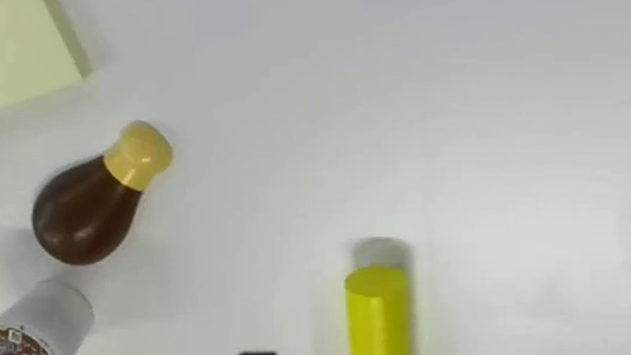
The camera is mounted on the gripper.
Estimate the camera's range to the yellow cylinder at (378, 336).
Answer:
38.4 cm
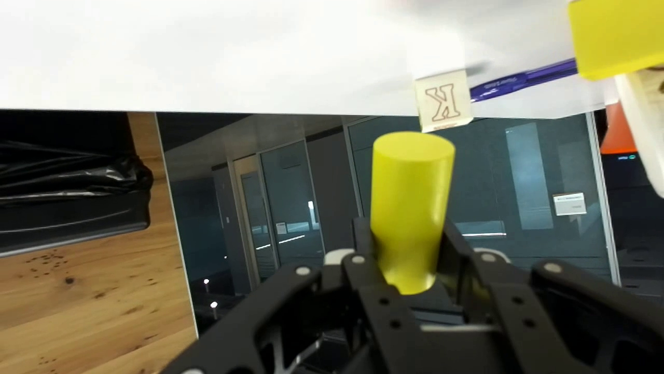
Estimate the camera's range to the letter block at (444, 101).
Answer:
22.6 cm
